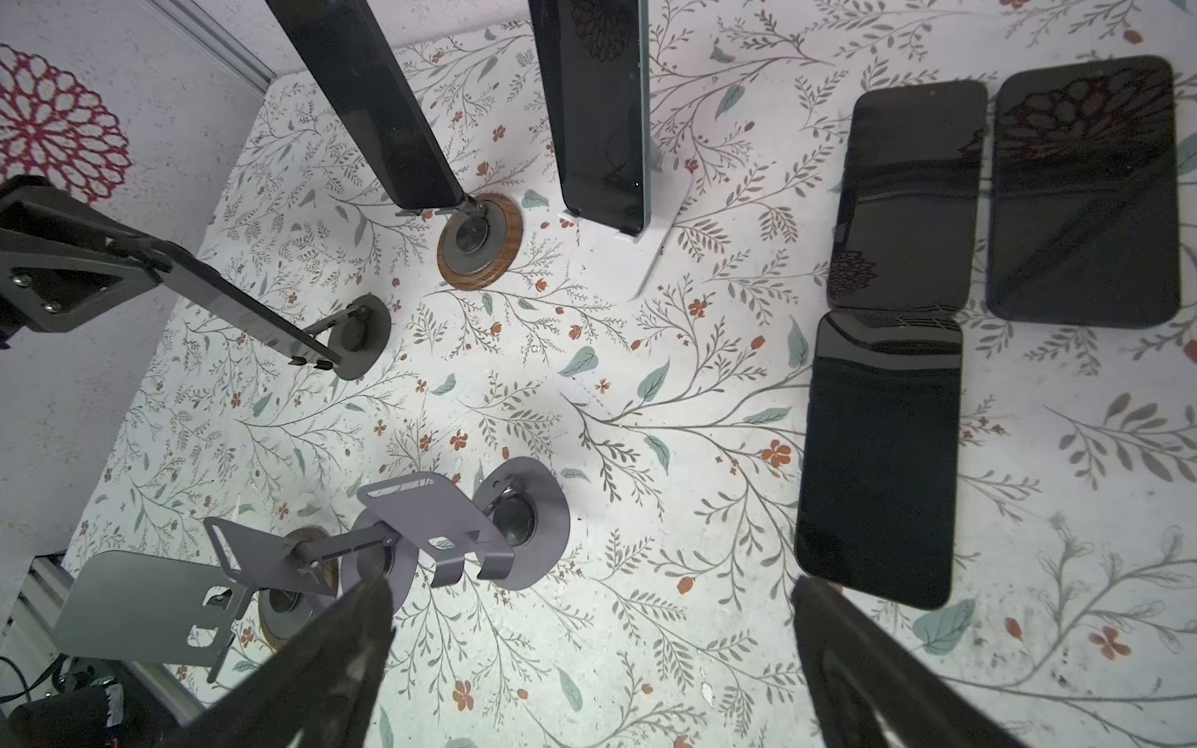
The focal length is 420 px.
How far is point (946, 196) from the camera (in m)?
0.252
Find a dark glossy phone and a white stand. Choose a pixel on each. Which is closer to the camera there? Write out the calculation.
Dark glossy phone: pixel (912, 162), depth ≈ 26.4 cm
White stand: pixel (617, 258), depth ≈ 32.8 cm
Comparison: 26.4 < 32.8
Closer: dark glossy phone
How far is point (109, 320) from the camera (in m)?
0.593
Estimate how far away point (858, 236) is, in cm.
26.6
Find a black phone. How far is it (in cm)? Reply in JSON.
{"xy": [592, 45], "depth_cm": 21.5}
